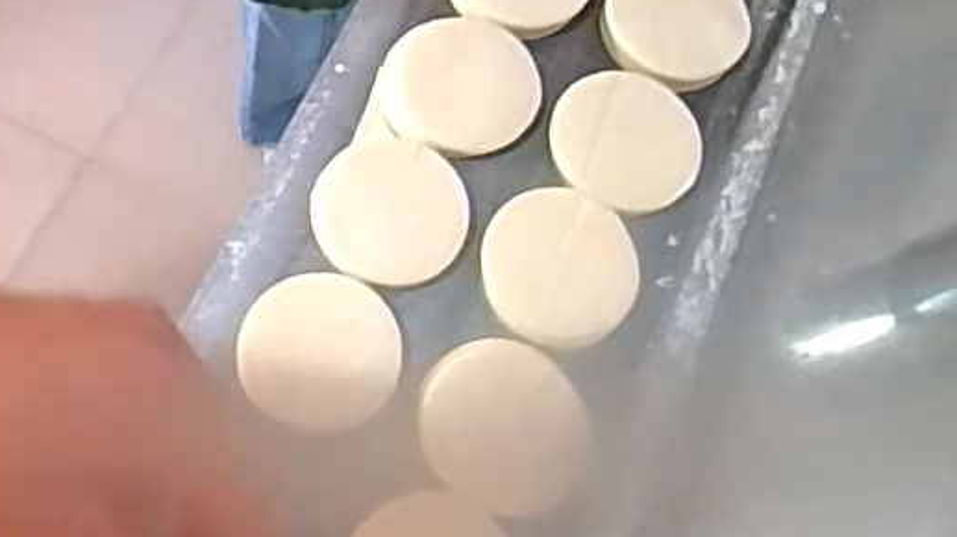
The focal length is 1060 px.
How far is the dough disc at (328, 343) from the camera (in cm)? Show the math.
Opposite edges: (234, 353), (402, 353)
True size ≈ 9.0 cm
Apparent size = 402 - 234 = 168 px
Distance from the camera = focal length · true size / apparent size = 1060 · 9.0 / 168 = 56.8 cm
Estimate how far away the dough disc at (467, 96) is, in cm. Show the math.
Opposite edges: (372, 88), (542, 88)
True size ≈ 10.0 cm
Apparent size = 542 - 372 = 170 px
Distance from the camera = focal length · true size / apparent size = 1060 · 10.0 / 170 = 62.4 cm
